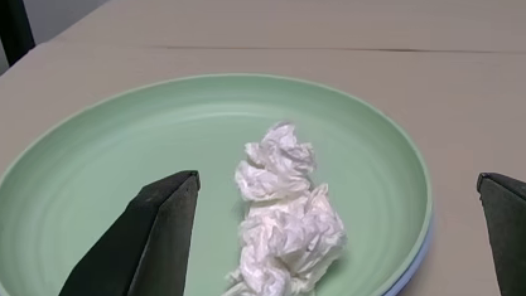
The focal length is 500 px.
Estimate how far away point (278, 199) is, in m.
0.193
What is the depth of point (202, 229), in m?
0.227
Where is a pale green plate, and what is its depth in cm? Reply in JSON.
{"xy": [66, 189], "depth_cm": 24.1}
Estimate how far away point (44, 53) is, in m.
0.458
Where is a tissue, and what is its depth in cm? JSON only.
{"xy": [293, 237], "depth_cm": 17.5}
